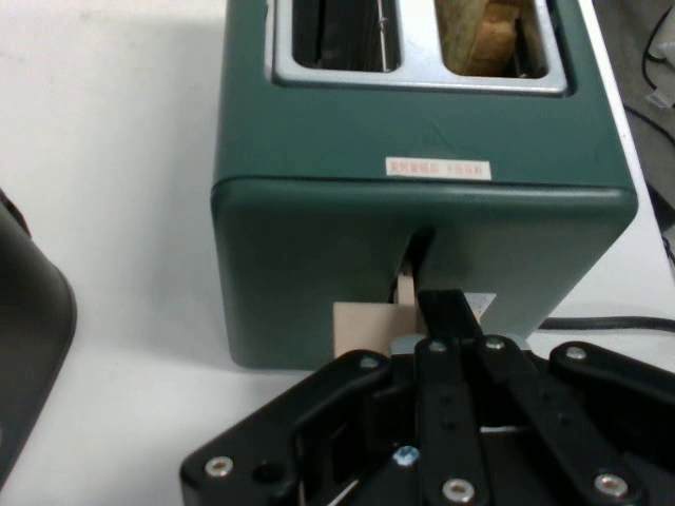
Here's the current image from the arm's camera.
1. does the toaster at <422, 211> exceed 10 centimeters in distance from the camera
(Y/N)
Y
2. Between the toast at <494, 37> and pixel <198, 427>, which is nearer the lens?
the toast at <494, 37>
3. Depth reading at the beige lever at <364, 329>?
21.2 centimeters
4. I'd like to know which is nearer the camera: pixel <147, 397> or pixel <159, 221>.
pixel <147, 397>
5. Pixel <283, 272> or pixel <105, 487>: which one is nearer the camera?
pixel <283, 272>
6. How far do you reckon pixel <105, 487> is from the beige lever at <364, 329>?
15.1 centimeters
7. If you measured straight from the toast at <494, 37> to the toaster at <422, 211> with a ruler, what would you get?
8.1 centimeters
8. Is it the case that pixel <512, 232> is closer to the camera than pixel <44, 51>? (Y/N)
Y
